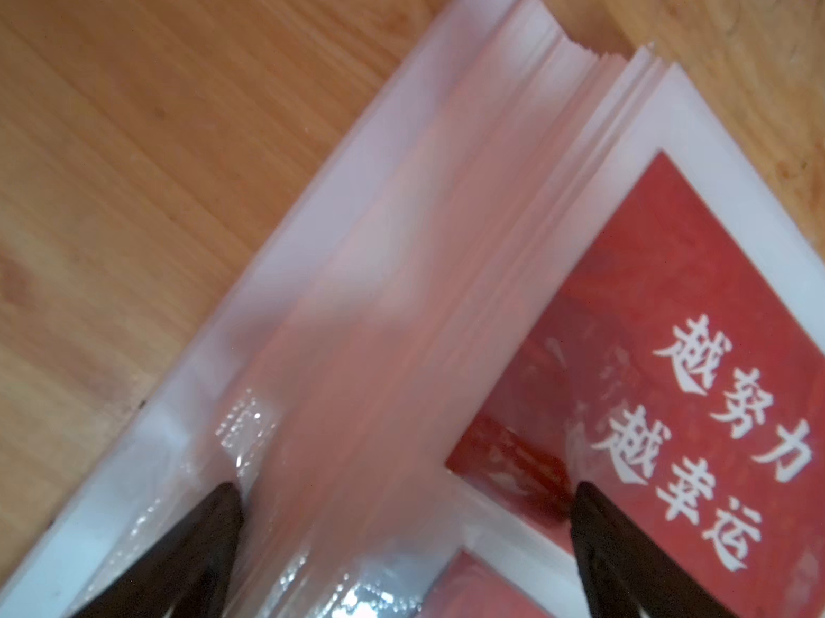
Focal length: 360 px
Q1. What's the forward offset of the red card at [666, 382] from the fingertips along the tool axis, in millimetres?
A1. 17

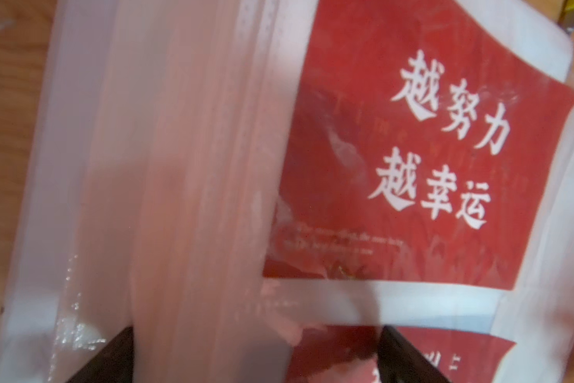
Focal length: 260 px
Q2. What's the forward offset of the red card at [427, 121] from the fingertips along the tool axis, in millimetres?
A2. 30

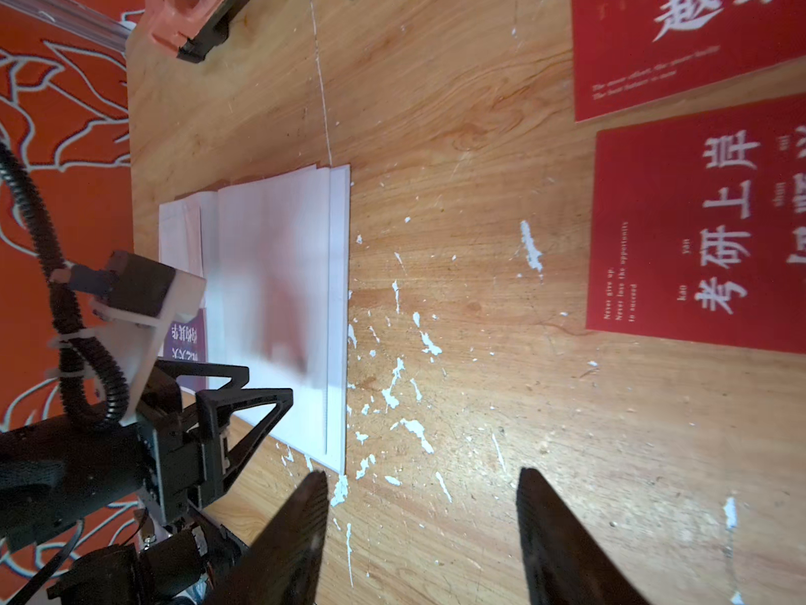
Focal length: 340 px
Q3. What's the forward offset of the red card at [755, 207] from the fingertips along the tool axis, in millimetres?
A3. 74

